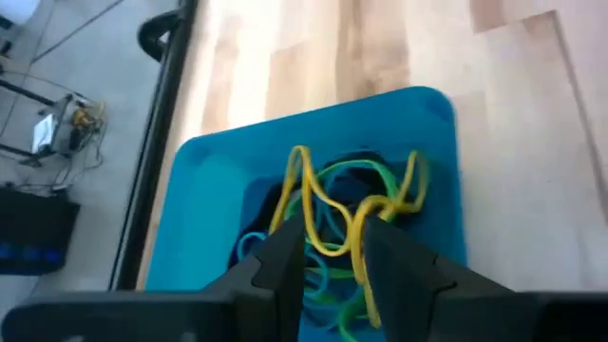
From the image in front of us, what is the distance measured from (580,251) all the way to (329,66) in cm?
20.7

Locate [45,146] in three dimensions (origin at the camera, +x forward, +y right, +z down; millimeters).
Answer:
(2461, -2117, -217)

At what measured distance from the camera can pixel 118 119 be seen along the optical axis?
2.273m

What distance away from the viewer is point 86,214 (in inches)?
81.49

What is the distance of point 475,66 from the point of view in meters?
0.198

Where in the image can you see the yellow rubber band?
[332,249]

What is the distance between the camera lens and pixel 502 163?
17.3 cm

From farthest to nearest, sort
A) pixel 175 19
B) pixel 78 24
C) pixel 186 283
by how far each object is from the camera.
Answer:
pixel 78 24, pixel 175 19, pixel 186 283

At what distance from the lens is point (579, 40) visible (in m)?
0.172

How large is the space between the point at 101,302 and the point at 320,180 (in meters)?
0.147

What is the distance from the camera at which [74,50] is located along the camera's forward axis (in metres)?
3.188

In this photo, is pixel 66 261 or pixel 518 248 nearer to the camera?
pixel 518 248

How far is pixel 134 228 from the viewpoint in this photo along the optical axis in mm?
307

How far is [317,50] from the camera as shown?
276 millimetres

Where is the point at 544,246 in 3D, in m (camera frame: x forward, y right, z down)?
(0.152, 0.119, 0.036)

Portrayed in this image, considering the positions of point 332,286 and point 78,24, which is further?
point 78,24

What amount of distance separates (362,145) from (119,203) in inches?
83.41

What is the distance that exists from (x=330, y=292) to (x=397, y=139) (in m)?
0.096
